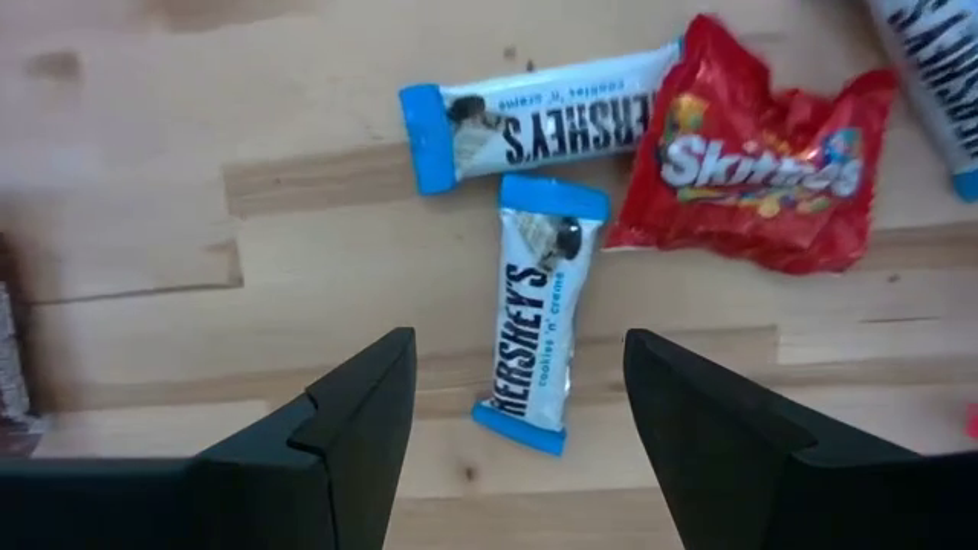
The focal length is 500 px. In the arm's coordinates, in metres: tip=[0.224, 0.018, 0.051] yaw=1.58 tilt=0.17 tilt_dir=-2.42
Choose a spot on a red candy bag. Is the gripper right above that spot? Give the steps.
Red candy bag: pixel (755, 176)
Going straight down, the gripper lands at: (537, 300)
Gap right in the image: about 0.059 m
Gap up in the image: about 0.037 m
Image right, in the arm's axes = (cos(yaw), sin(yaw)) = (cos(1.58), sin(1.58)) = (-0.009, 1.000)
Image up, in the arm's axes = (-sin(yaw), cos(yaw)) = (-1.000, -0.009)
Move = gap right * image right + gap up * image up = 0.059 * (-0.009, 1.000) + 0.037 * (-1.000, -0.009) = (-0.038, 0.059) m
New position = tip + move = (0.224, 0.018) + (-0.038, 0.059) = (0.186, 0.077) m
Length of the move = sqrt((-0.038)^2 + 0.059^2) = 0.070 m
Lined up (within 0.02 m)? 0.070 >= 0.02, so no
